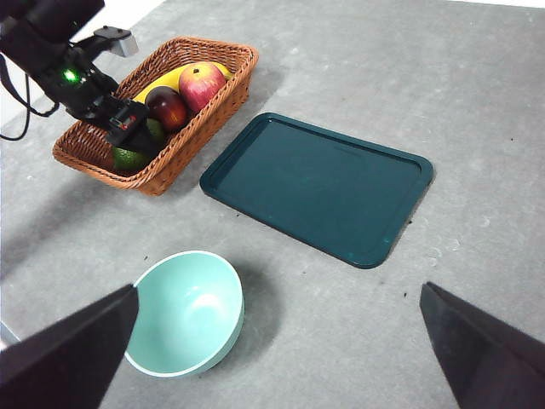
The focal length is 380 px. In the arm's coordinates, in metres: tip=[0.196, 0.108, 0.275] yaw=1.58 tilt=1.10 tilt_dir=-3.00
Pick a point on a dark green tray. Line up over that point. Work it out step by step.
Dark green tray: pixel (319, 183)
Where the gripper would land: below the picture
Gap right in the picture ≈ -0.009 m
Gap up in the picture ≈ 0.272 m
Picture right, in the arm's axes = (cos(yaw), sin(yaw)) = (cos(1.58), sin(1.58)) = (-0.009, 1.000)
Picture up, in the arm's axes = (-sin(yaw), cos(yaw)) = (-1.000, -0.009)
Move = gap right × picture right + gap up × picture up = -0.009 × (-0.009, 1.000) + 0.272 × (-1.000, -0.009) = (-0.272, -0.011) m
Target = tip + move = (0.196, 0.108) + (-0.272, -0.011) = (-0.076, 0.097) m
Distance to move = √((-0.272)² + (-0.011)²) = 0.272 m
Lined up already (within 0.02 m)? 0.272 ≥ 0.02, so no
